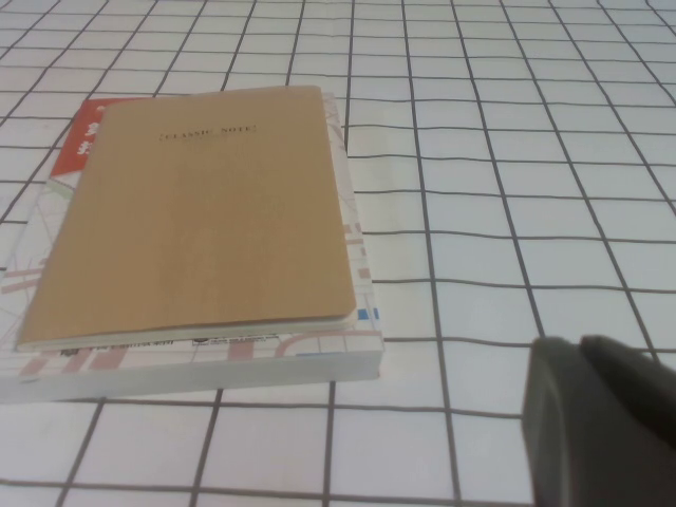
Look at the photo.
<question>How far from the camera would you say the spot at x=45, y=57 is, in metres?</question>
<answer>0.542 m</answer>
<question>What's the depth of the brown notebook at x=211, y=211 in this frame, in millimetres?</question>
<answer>328 mm</answer>
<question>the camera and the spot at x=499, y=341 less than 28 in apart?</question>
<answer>yes</answer>
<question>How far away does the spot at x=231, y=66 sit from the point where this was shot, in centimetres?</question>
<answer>52.4 cm</answer>
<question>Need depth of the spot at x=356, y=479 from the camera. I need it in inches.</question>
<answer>9.6 in</answer>
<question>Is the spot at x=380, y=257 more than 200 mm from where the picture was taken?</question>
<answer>yes</answer>
